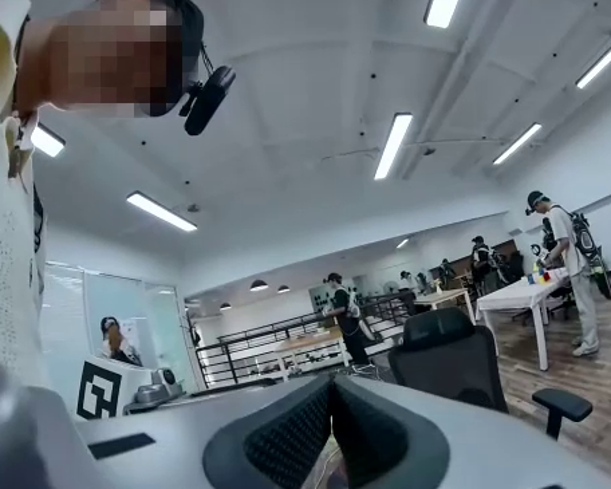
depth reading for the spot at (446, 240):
18.4 feet.
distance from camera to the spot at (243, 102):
8.2 feet.
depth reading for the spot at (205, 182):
12.1 feet.
